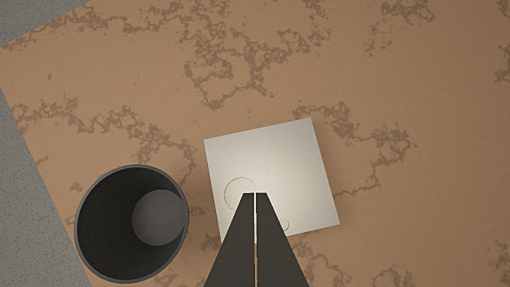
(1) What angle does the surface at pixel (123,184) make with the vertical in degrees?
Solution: approx. 15 deg
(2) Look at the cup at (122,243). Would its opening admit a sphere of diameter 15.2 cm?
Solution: nope
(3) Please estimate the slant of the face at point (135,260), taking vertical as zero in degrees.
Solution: approx. 15 deg
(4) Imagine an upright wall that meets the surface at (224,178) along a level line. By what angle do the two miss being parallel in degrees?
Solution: approx. 90 deg
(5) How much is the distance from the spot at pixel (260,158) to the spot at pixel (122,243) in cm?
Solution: approx. 16.3 cm
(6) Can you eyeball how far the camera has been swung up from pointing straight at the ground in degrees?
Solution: approx. 13 deg
